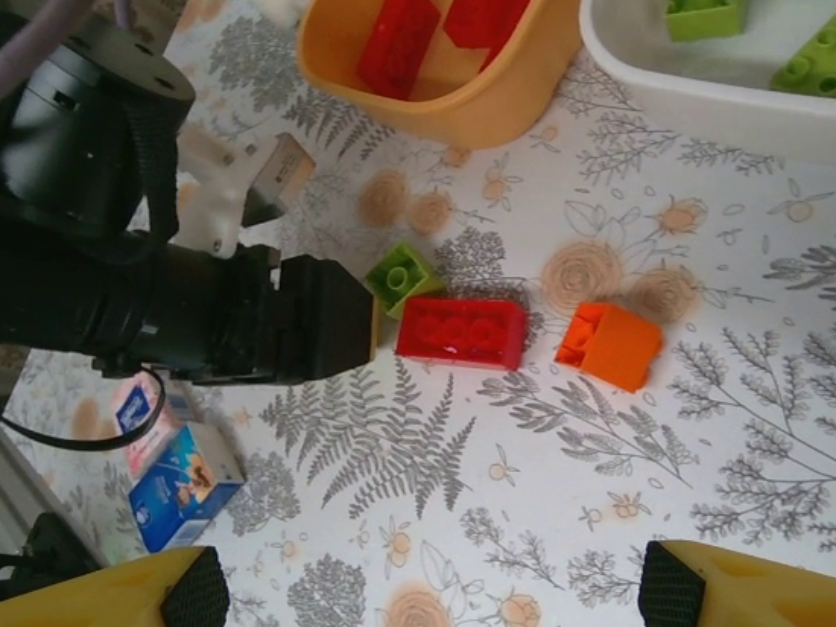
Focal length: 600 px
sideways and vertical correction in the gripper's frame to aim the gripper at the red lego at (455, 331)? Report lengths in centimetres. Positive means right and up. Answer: [1.5, -5.0]
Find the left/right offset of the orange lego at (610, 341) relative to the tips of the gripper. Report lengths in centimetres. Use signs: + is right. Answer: 7.9
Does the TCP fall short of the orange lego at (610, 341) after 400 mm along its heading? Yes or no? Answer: No
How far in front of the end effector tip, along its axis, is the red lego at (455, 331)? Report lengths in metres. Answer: 0.209
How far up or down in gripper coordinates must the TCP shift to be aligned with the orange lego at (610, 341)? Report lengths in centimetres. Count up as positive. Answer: -3.4
